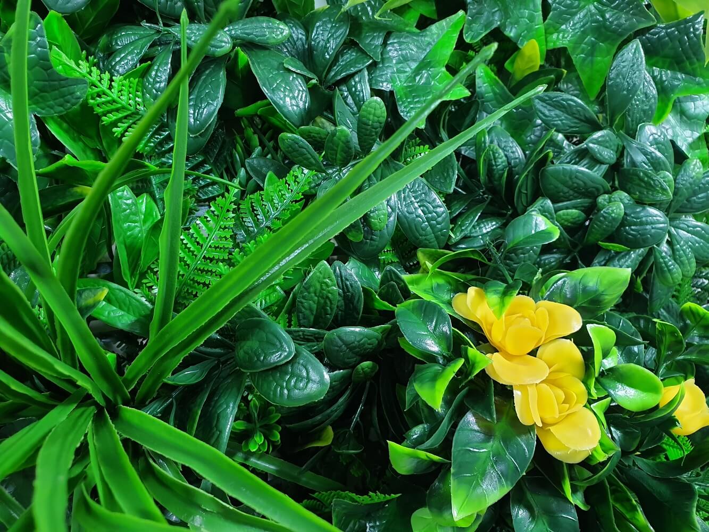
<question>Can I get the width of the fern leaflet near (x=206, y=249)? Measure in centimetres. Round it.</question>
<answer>It's about 3 cm across.</answer>
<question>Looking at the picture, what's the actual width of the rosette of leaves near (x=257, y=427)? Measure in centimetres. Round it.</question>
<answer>3 cm, roughly.</answer>
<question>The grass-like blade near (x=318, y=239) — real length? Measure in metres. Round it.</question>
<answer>Somewhere around 0.23 m.</answer>
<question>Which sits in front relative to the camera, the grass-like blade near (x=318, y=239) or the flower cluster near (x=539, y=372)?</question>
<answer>The closer one is the grass-like blade.</answer>
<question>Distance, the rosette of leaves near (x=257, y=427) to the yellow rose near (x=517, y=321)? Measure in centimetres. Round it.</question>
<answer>Looks like 17 cm.</answer>
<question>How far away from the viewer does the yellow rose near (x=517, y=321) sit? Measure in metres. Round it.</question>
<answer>Approximately 0.34 m.</answer>
